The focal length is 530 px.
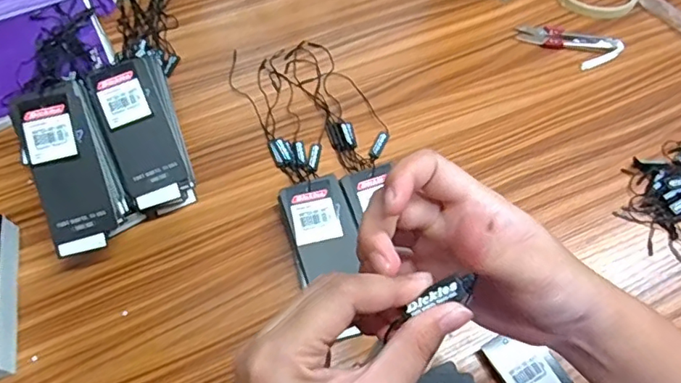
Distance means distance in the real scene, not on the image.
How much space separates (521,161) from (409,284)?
306 mm

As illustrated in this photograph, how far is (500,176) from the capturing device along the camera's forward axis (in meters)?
0.47

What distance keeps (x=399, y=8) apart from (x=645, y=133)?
0.28 m

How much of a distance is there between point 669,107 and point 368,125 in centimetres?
29.6

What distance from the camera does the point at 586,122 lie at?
507 millimetres

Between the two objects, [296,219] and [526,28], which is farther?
[526,28]

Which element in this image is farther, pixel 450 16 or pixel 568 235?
pixel 450 16

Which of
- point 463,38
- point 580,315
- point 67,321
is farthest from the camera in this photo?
point 463,38

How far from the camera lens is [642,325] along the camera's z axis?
10.74 inches

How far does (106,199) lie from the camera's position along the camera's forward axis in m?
0.42

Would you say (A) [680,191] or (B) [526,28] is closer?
(A) [680,191]

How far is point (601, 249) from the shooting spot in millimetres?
444

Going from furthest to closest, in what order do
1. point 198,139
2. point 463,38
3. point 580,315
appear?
point 463,38
point 198,139
point 580,315

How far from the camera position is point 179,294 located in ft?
1.42

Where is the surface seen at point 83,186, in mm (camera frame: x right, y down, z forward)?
(-201, -4, 416)

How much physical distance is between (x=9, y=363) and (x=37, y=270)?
76 mm

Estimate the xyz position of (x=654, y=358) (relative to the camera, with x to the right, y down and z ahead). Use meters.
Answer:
(0.161, 0.085, 0.274)

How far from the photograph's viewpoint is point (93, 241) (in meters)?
0.42

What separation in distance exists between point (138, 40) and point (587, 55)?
18.29 inches

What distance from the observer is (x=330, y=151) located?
48.7cm

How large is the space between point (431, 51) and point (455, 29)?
1.61 inches

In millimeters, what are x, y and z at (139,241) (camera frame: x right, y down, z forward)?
(-169, 41, 451)

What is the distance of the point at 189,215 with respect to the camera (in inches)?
18.23
